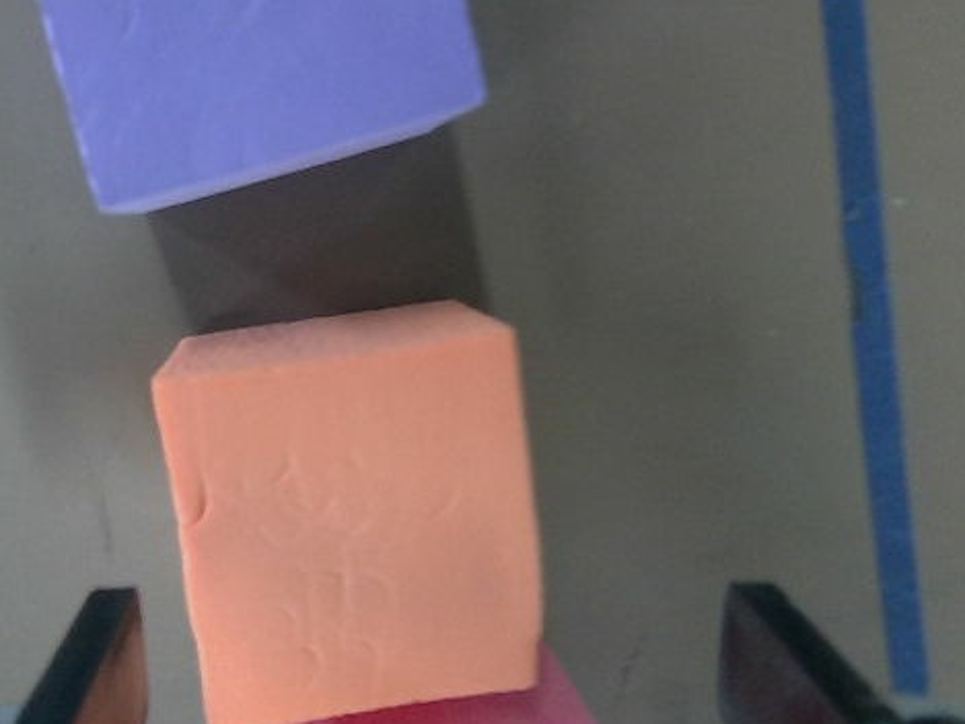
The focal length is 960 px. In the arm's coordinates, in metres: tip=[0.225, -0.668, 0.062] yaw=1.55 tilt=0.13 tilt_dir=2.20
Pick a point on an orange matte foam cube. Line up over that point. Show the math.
Orange matte foam cube: at (348, 451)
Where the gripper would land: (431, 604)
Offset right in the picture ≈ -0.014 m
Offset up in the picture ≈ 0.026 m
Picture right, in the arm's axes = (cos(yaw), sin(yaw)) = (cos(1.55), sin(1.55)) = (0.021, 1.000)
Picture up, in the arm's axes = (-sin(yaw), cos(yaw)) = (-1.000, 0.021)
Move = offset right · picture right + offset up · picture up = -0.014 · (0.021, 1.000) + 0.026 · (-1.000, 0.021) = (-0.026, -0.013) m
Target = tip + move = (0.225, -0.668) + (-0.026, -0.013) = (0.199, -0.681) m
Length of the move = √((-0.026)² + (-0.013)²) = 0.029 m
Already lined up (within 0.02 m)? 0.029 ≥ 0.02, so no
